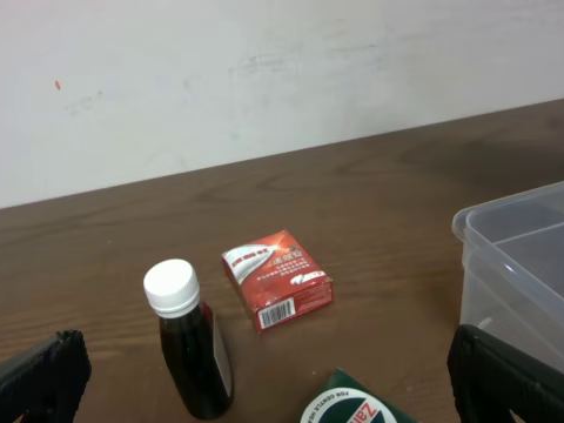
### Is the fingertip distance to the red box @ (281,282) shorter than 5.4 inches? Answer yes or no.
No

### From the camera, how far is the white cap, in inches? Leave out the unit.
8.7

### how far ahead of the gripper tips is the bottle along its axis
(Unit: inches) Leave out the unit.
3.9

### I need to center on the white cap. Shift left or right?
left

### Range to the container @ (536,235), in inches? Leave out the unit.
10.9

### I need to line up with the bottle. How far sideways, in inches? Leave out the unit. Count right as positive.
-1.5

### For the tool to point directly at the bottle, does it move up or down in the camera picture?
down

